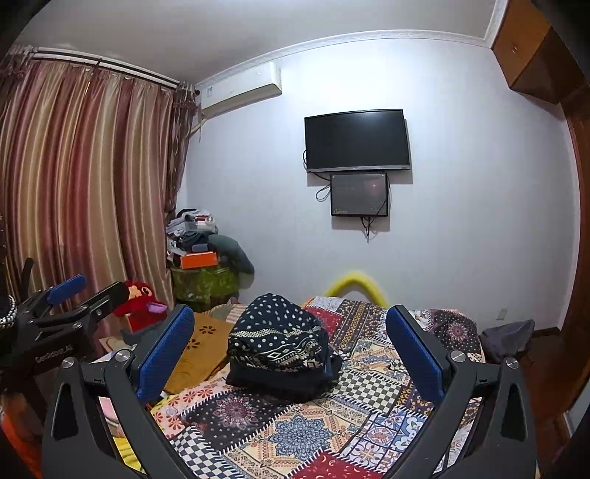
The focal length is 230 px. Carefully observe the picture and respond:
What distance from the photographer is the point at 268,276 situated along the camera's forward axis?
185.3 cm

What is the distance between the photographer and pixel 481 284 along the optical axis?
1.162 meters

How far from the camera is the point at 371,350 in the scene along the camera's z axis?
24.99 inches

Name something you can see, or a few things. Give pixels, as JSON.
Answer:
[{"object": "dark cloth", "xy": [509, 339]}]

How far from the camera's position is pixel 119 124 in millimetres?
1280

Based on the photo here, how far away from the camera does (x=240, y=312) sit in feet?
3.984

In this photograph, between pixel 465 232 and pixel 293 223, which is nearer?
pixel 465 232

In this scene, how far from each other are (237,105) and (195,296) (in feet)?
5.490

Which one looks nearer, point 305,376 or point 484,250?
point 305,376

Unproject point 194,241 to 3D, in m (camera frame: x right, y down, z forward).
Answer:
(-0.705, -0.030, 1.599)

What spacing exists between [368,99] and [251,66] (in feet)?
3.678

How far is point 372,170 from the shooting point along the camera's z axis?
4.429 ft

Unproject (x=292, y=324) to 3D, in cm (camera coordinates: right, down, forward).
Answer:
(1.1, 19.8, 54.3)

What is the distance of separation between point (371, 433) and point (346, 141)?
151.5 cm

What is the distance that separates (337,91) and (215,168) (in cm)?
124.8

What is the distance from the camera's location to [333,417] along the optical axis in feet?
1.262

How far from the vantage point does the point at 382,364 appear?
0.515m

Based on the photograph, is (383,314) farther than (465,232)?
No
